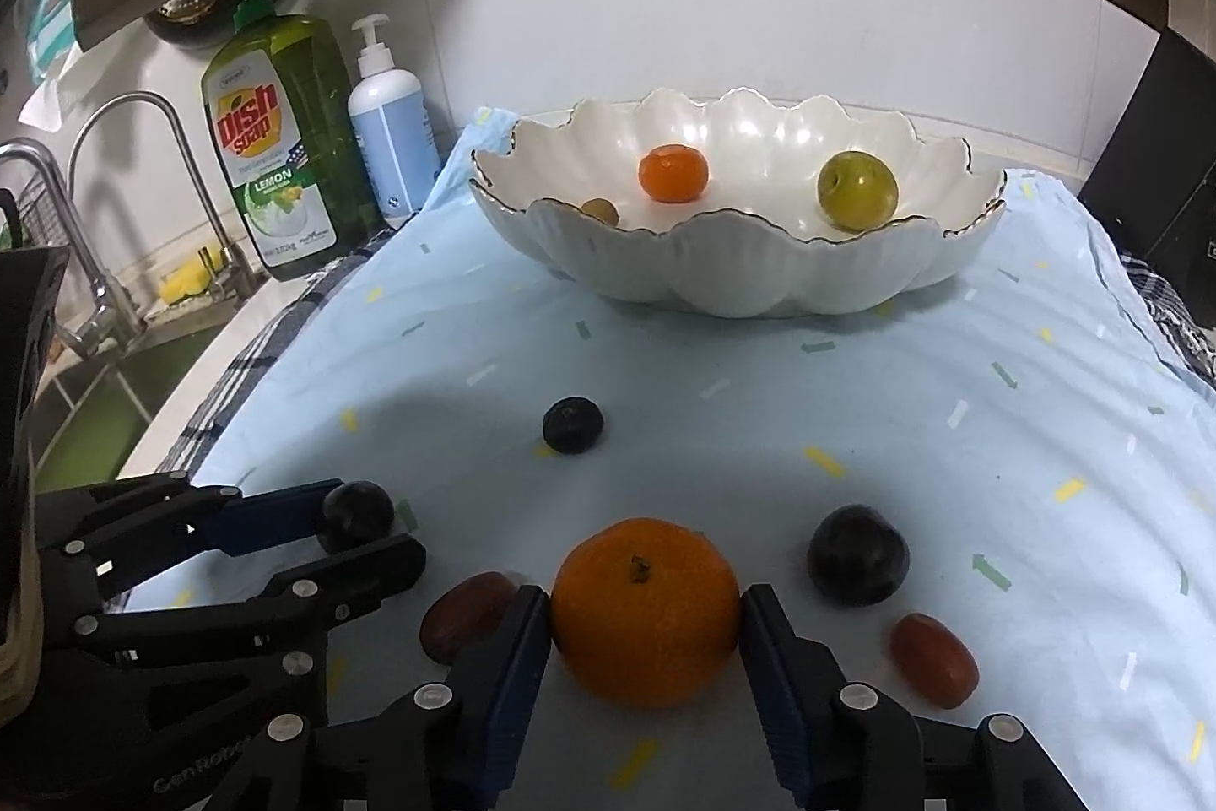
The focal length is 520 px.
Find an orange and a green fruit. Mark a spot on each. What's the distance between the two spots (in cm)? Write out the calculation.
Orange: at (644, 597), depth: about 10.6 cm
Green fruit: at (855, 190), depth: about 24.3 cm
Gap across the image: about 21.1 cm
Depth gap = 24.3 - 10.6 = 13.7 cm
Total distance = sqrt(gap across the image^2 + depth gap^2) = sqrt(21.1^2 + 13.7^2) = 25.2 cm
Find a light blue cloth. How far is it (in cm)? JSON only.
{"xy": [1084, 510], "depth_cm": 13.8}
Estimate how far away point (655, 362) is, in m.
0.21
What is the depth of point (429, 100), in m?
0.34
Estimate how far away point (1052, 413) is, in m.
0.17
